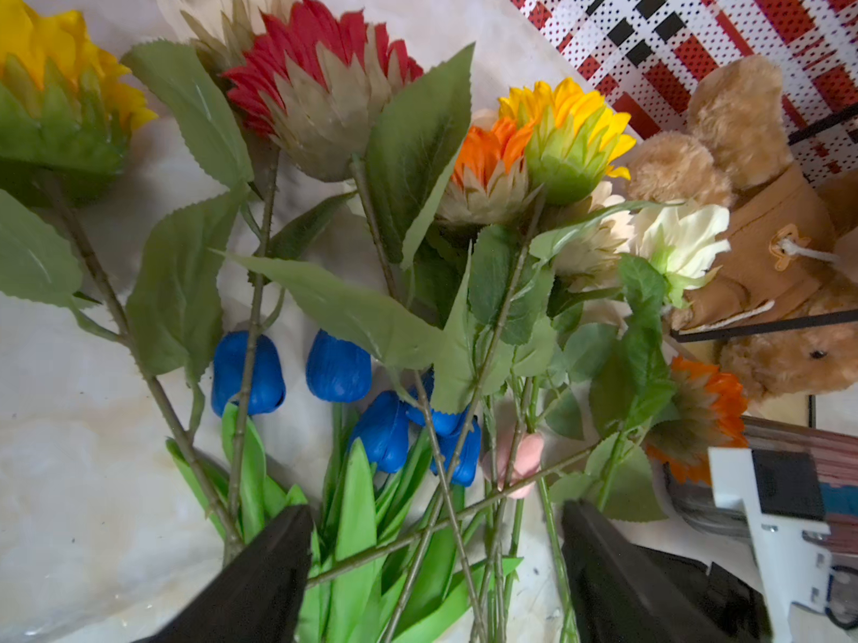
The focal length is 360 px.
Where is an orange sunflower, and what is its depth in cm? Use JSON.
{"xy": [711, 403], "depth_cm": 26.7}
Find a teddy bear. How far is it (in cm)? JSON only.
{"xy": [729, 164], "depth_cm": 32.6}
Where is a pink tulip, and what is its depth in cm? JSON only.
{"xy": [532, 445], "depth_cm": 23.8}
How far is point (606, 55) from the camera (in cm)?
41.4
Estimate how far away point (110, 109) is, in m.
0.160
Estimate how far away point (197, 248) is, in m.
0.170
